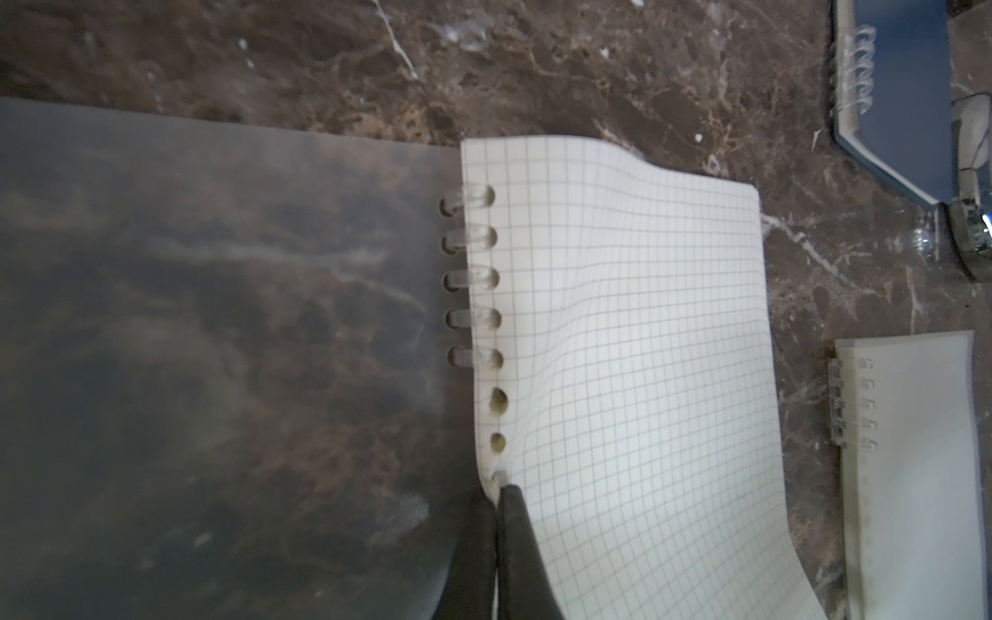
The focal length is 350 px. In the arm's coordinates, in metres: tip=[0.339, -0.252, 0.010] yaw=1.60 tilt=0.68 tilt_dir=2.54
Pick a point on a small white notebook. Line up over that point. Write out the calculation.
Small white notebook: at (632, 429)
Where the gripper would land: (484, 496)
Error right in the image ~ 0.052 m
Error up in the image ~ 0.013 m
Image right, in the arm's axes = (cos(yaw), sin(yaw)) = (cos(1.60), sin(1.60)) = (-0.029, 1.000)
Image up, in the arm's axes = (-sin(yaw), cos(yaw)) = (-1.000, -0.029)
Move = error right * image right + error up * image up = 0.052 * (-0.029, 1.000) + 0.013 * (-1.000, -0.029) = (-0.015, 0.052) m
New position = tip + move = (0.339, -0.252) + (-0.015, 0.052) = (0.324, -0.200) m
Length of the move = sqrt((-0.015)**2 + 0.052**2) = 0.054 m
Lined up to begin with (within 0.02 m)? 0.054 >= 0.02, so no
